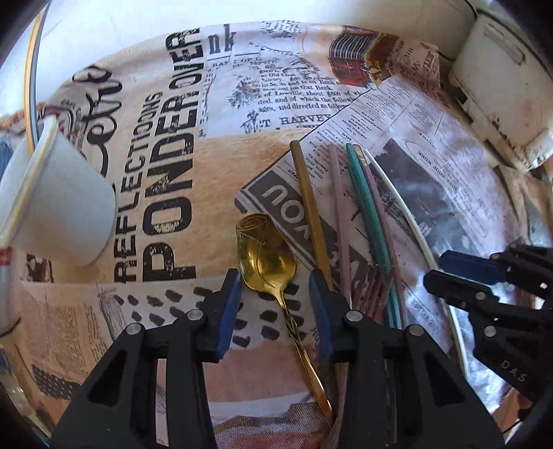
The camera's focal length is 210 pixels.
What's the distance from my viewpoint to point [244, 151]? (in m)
0.159
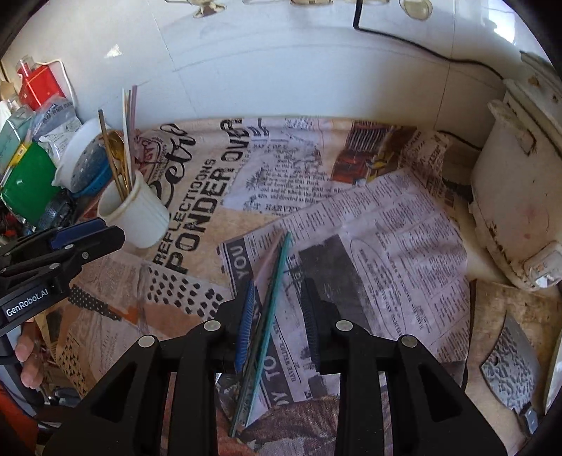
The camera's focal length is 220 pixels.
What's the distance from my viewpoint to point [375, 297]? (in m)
0.213
